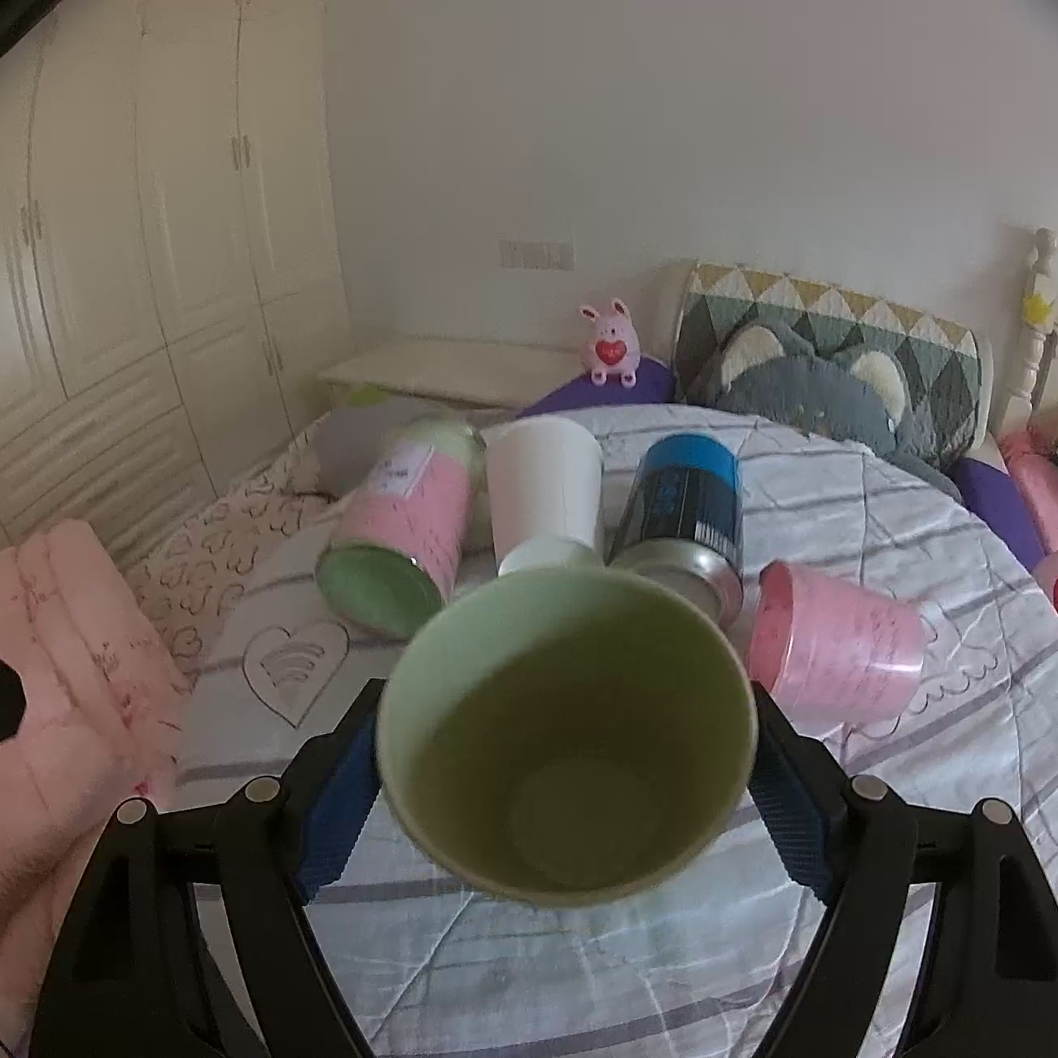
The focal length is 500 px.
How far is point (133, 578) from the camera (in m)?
0.950
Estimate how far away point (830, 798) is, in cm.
6.9
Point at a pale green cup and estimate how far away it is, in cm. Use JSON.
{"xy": [569, 721], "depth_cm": 13.6}
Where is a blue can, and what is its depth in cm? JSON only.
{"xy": [682, 526], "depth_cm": 21.2}
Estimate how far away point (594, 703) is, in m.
0.133
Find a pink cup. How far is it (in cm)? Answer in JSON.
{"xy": [836, 652], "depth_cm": 16.5}
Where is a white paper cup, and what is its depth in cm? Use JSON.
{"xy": [541, 465], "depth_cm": 25.3}
